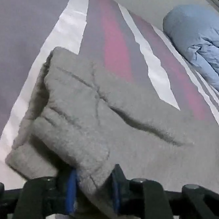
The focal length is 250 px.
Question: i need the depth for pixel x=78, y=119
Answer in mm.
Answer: 159

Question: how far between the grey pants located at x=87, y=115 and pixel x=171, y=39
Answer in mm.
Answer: 1020

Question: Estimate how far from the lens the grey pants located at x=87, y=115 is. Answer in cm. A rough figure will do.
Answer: 17

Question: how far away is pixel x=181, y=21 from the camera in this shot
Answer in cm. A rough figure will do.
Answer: 104

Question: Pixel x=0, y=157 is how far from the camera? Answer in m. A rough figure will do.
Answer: 0.14

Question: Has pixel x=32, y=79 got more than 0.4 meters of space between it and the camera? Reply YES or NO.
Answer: NO

